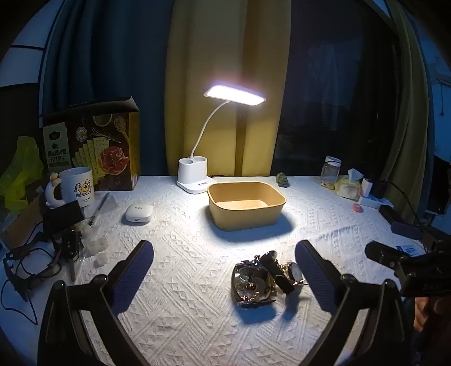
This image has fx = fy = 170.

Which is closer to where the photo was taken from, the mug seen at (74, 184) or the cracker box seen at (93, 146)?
The mug

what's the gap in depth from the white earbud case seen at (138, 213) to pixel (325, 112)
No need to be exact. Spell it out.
Eleven inches

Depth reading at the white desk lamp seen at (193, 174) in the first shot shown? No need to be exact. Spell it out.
Nineteen inches

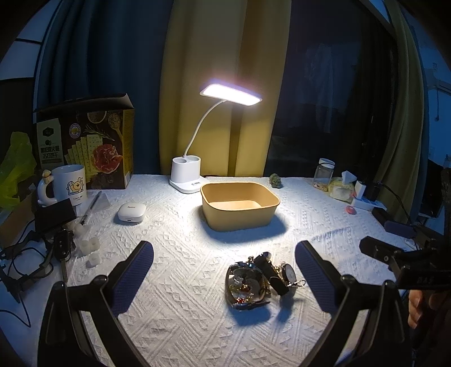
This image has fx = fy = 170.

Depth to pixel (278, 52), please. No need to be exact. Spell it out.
Fifteen inches

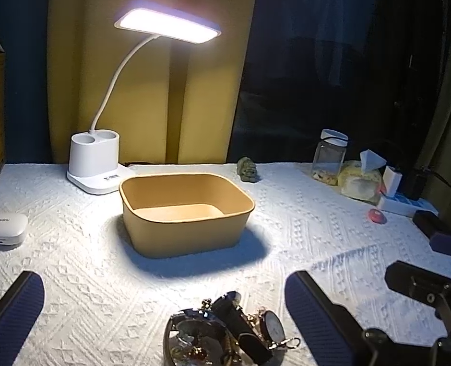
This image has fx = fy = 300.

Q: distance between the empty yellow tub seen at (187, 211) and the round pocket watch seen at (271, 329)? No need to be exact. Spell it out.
Nine inches

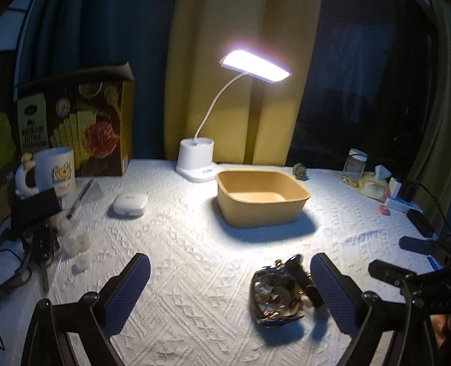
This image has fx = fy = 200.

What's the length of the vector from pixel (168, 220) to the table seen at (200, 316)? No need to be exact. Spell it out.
Seven inches

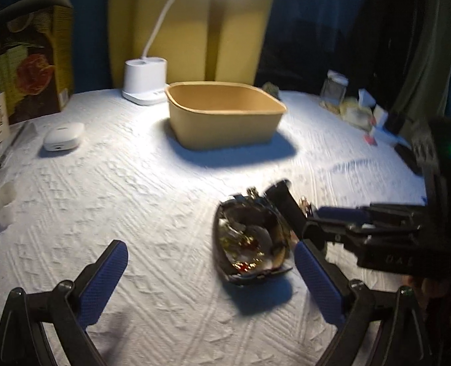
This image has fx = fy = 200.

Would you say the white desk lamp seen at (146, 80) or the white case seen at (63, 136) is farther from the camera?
The white desk lamp

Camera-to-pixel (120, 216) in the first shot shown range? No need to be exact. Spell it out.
Thirteen inches

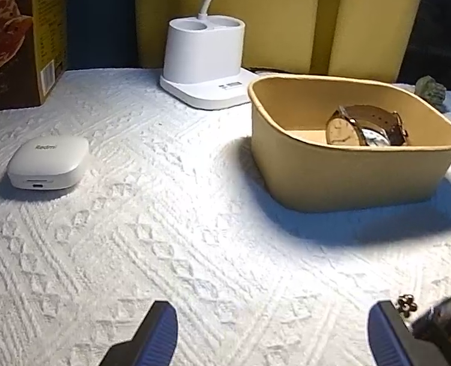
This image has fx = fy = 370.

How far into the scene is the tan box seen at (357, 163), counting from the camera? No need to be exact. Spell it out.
Eight inches

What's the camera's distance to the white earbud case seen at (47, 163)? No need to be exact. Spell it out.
Nine inches

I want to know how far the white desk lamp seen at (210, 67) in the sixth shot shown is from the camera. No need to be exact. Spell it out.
Fifteen inches

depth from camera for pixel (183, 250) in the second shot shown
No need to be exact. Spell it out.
Eleven inches

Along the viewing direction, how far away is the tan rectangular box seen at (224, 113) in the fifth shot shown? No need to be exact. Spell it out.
Nine inches

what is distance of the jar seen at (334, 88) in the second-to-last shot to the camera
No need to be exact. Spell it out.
Nineteen inches

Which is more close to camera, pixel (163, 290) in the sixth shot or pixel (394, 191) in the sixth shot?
Pixel (163, 290) in the sixth shot

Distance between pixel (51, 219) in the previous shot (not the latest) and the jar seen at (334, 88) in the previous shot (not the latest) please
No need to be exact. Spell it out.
Twenty-six inches

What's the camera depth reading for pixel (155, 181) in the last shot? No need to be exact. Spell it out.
Ten inches

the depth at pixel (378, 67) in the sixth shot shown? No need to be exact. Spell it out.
Nineteen inches

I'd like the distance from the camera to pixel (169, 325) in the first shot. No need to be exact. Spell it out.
Six inches

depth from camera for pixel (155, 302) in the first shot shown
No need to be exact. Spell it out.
Seven inches

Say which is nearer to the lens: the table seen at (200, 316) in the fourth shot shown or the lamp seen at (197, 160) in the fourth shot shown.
The table

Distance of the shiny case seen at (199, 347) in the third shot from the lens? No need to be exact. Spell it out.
Eight inches

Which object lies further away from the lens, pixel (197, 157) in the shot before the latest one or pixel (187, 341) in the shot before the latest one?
Pixel (197, 157) in the shot before the latest one

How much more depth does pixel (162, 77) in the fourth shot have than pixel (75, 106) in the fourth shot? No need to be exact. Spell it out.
Six inches

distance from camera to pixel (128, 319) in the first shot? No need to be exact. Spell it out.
Six inches

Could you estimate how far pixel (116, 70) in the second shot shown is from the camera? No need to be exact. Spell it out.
Fourteen inches

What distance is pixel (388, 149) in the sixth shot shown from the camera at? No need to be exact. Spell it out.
Eight inches

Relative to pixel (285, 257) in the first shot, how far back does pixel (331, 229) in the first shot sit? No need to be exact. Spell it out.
Three inches

